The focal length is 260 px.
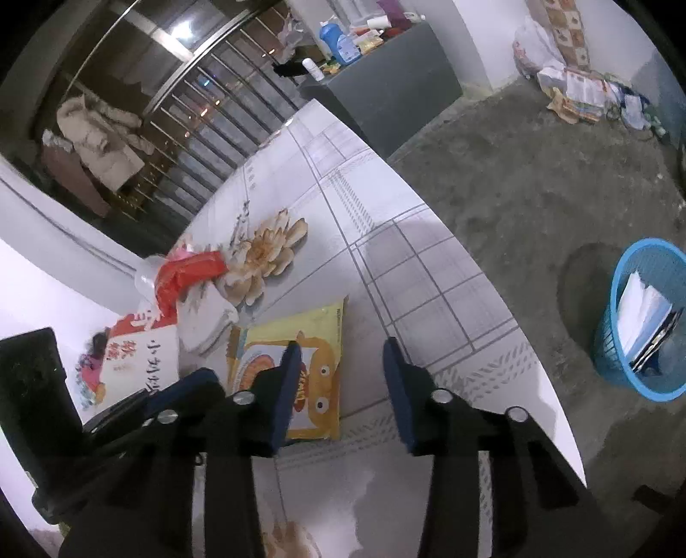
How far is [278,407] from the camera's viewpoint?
7.6cm

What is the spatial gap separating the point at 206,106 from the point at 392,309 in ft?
7.94

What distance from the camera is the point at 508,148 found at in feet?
2.16

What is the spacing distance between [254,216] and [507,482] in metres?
0.32

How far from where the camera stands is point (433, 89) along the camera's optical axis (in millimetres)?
824

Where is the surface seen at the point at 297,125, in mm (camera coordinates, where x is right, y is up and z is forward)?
(-63, 233, 337)

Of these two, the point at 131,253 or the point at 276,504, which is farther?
the point at 131,253

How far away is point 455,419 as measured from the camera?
0.06 metres

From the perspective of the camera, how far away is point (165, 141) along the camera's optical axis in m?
1.66

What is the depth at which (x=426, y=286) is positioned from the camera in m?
0.13

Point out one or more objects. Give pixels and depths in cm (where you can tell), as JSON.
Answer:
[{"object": "blue trash basket", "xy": [643, 318]}, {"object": "grey cabinet", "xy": [386, 95], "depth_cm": 78.7}, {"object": "table", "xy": [429, 275], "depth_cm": 13.6}]

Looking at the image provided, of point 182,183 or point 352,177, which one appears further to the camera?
point 182,183

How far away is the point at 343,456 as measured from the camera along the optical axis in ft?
0.37

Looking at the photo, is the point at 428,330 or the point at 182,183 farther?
the point at 182,183

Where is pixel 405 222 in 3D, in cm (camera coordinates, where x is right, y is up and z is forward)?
(4.2, 3.9, 16.2)

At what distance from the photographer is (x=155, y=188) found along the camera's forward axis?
1.91 metres

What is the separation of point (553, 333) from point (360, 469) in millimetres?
554

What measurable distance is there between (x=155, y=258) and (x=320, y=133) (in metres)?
0.29
